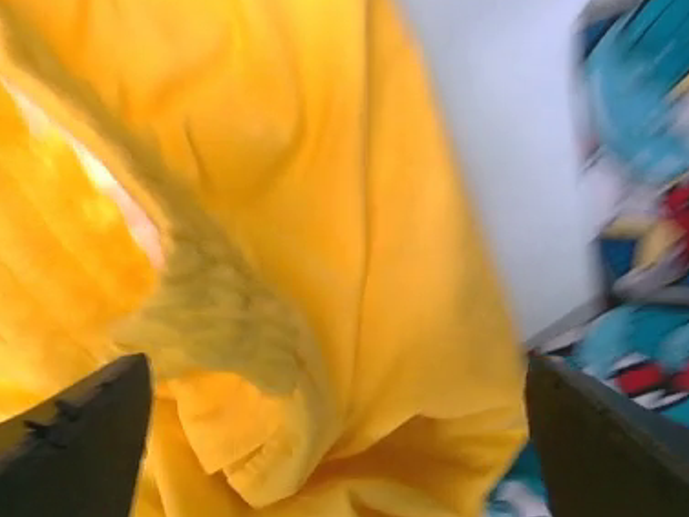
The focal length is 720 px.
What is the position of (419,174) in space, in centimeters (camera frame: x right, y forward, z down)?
(2.6, 25.3, -2.9)

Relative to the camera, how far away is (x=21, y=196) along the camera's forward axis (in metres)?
0.237

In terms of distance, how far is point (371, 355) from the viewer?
0.235 m

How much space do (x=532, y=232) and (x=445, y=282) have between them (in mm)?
81

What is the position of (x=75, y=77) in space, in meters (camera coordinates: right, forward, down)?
(-0.085, 0.229, -0.057)

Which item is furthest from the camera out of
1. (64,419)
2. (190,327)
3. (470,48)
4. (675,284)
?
(470,48)

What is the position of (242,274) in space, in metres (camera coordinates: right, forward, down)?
(-0.025, 0.178, 0.004)

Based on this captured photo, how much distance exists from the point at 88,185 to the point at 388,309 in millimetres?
111

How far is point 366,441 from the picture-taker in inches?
9.09

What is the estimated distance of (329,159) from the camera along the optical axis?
25.0cm

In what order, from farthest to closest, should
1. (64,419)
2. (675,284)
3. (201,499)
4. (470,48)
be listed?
(470,48), (675,284), (201,499), (64,419)

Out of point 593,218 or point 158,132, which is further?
point 593,218

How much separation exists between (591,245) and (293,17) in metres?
0.154

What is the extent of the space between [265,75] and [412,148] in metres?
0.057

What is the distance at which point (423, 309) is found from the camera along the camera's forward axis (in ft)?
0.775

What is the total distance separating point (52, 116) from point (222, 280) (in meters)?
0.061

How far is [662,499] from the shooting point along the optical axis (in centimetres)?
8.7

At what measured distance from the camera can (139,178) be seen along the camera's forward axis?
168mm

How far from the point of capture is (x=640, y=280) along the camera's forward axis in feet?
0.967

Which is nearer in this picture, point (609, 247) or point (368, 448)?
point (368, 448)

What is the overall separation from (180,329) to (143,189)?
34mm

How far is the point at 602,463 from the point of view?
0.355ft

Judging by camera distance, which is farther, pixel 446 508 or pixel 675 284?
pixel 675 284
